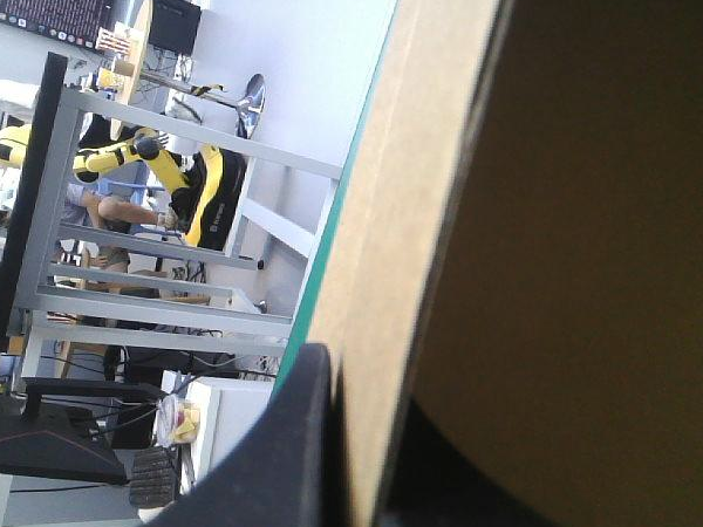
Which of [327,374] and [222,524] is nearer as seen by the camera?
[222,524]

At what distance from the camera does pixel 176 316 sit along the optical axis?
1.425 metres

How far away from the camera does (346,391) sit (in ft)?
0.308

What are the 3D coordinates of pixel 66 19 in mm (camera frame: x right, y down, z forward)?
(-1785, -1533, 3559)

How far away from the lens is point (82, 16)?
358.2 cm

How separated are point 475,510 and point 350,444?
0.94 inches

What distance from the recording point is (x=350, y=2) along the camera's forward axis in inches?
75.56

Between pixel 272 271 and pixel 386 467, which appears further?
pixel 272 271

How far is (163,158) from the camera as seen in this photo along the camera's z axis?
2.573 meters

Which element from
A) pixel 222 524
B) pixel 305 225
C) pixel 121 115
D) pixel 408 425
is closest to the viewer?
pixel 222 524

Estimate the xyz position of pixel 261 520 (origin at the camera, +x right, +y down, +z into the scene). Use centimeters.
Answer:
(-0.9, 2.7, 6.3)

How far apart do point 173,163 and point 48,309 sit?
1361mm

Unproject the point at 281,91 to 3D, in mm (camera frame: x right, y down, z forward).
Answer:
(-282, -695, 2306)

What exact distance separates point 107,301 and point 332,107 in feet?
3.135

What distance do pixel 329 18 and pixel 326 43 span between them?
107mm

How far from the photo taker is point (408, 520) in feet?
0.207

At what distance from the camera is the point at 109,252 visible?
2.413 meters

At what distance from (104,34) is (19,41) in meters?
1.326

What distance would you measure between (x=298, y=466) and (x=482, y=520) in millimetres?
24

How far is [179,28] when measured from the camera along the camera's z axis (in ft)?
11.480

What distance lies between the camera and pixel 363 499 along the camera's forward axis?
74mm

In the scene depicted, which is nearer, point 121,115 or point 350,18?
point 121,115

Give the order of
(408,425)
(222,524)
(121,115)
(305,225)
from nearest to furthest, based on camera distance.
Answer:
1. (222,524)
2. (408,425)
3. (121,115)
4. (305,225)
